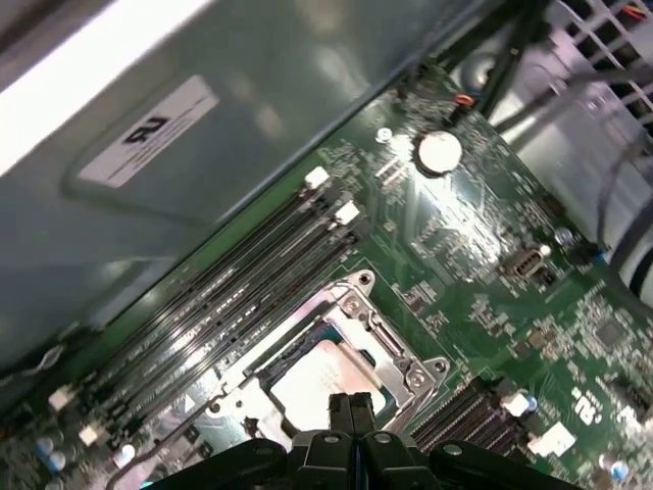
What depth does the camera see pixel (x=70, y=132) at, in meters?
0.066m.
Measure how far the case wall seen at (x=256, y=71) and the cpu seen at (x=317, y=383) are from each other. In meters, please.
0.140m.
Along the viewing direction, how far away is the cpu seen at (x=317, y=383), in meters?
0.188m.
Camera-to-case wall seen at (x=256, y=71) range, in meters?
0.095m.
